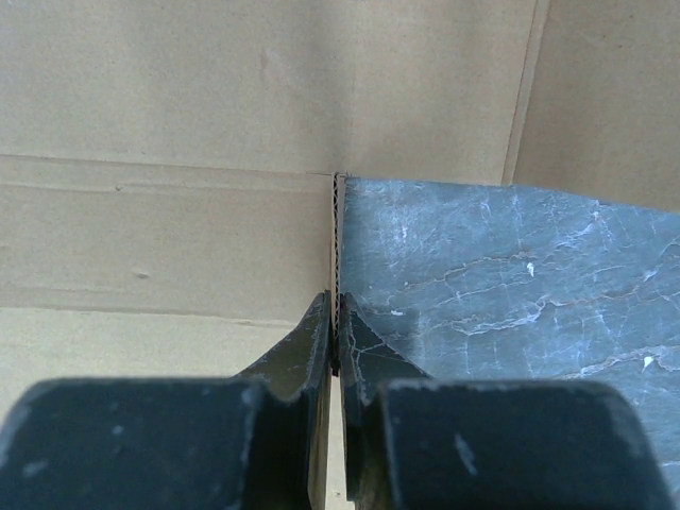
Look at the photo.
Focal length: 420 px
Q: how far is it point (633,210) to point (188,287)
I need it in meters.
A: 0.185 meters
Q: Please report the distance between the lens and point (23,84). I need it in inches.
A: 5.6 inches
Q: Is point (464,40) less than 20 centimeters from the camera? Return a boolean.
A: true
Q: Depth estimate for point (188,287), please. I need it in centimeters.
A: 16.9 centimeters
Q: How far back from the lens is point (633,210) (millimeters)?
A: 168 millimeters
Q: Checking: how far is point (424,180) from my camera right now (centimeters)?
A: 16.0 centimeters
